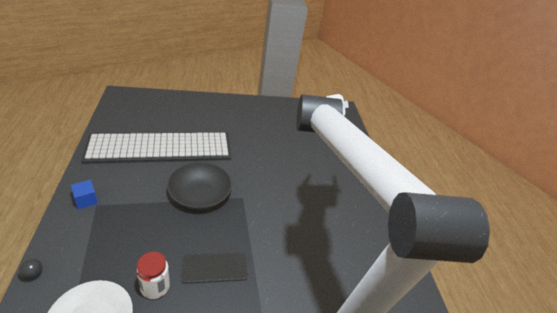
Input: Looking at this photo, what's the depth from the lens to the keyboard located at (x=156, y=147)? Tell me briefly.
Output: Looks like 1144 millimetres.
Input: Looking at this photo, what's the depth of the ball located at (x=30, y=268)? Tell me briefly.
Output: Looks like 774 millimetres.
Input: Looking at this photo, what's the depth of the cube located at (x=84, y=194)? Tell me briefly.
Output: Looks like 930 millimetres.
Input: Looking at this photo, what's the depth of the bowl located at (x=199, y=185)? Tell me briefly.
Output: Looks like 1065 millimetres.
